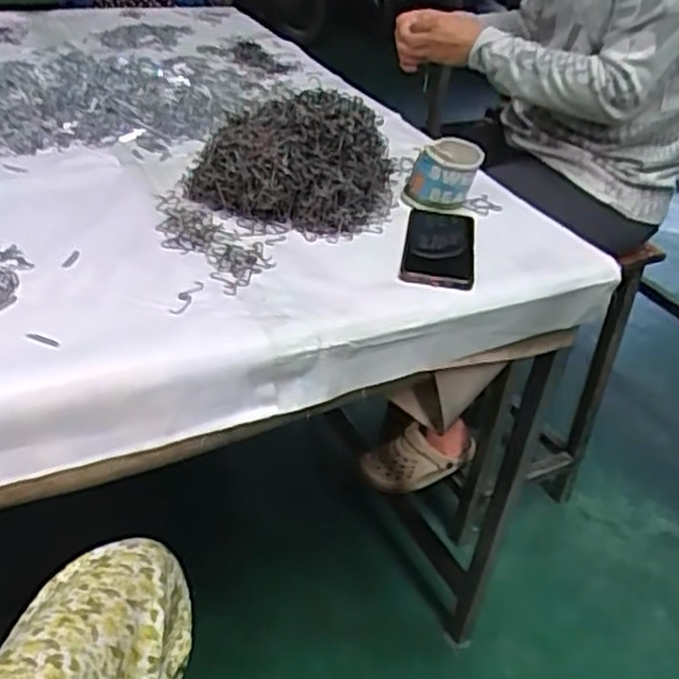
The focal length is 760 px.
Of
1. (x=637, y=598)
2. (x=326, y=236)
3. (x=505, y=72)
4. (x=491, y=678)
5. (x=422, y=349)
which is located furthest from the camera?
(x=637, y=598)

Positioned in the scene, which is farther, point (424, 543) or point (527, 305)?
point (424, 543)

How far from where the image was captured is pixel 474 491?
59.95 inches

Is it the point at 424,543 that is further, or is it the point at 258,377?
the point at 424,543

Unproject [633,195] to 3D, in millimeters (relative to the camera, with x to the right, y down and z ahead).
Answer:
(485, -237, 1250)

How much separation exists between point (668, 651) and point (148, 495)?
1015mm

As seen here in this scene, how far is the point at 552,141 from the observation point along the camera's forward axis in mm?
1284

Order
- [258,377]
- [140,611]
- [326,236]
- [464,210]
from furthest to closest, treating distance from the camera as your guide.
[464,210] > [326,236] > [258,377] > [140,611]

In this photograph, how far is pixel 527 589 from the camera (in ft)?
5.01

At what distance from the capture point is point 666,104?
117.0cm

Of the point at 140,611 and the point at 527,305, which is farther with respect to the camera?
the point at 527,305

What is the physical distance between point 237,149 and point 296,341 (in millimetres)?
270

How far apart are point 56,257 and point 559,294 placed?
55.8 cm

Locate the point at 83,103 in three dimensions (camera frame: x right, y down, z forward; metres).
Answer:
(-0.364, -0.336, 1.072)

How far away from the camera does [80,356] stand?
659 millimetres

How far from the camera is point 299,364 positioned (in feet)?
2.37

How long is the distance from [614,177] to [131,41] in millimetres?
923

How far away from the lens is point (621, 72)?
1095 mm

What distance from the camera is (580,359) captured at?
81.03 inches

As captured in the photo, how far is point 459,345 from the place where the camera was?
840 millimetres

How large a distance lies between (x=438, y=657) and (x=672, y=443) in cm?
94.0

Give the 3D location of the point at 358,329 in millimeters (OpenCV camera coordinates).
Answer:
(19, -11, 758)

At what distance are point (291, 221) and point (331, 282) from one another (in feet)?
0.41
